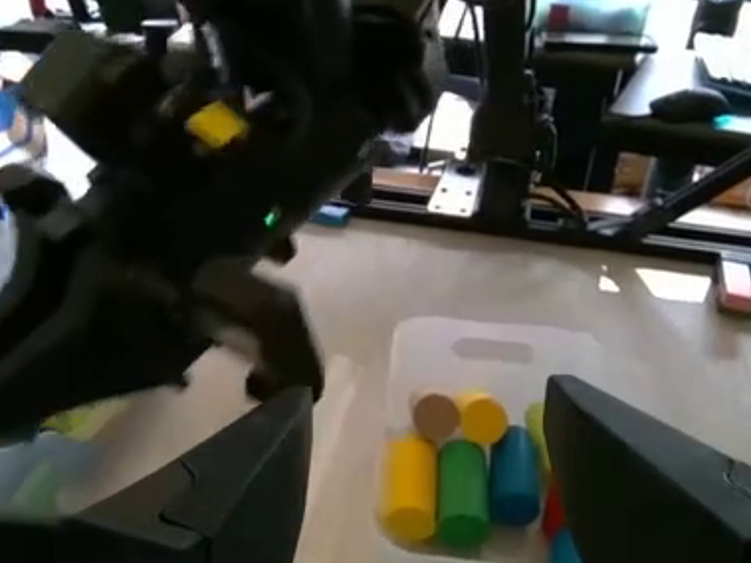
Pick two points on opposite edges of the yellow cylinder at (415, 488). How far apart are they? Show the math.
Physical size ~ 3.0 cm
Edges: (385, 487), (436, 490)
Apparent size = sqrt((436 - 385)**2 + (490 - 487)**2) = 51 px
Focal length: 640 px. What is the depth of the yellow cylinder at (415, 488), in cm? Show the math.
Depth = focal length * physical size / apparent size = 640 * 3.0 / 51 = 37.6 cm
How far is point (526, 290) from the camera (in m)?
0.641
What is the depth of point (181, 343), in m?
0.231
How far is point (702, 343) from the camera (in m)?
0.571
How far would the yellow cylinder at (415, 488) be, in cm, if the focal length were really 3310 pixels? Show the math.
Depth = focal length * physical size / apparent size = 3310 * 3.0 / 51 = 194.7 cm
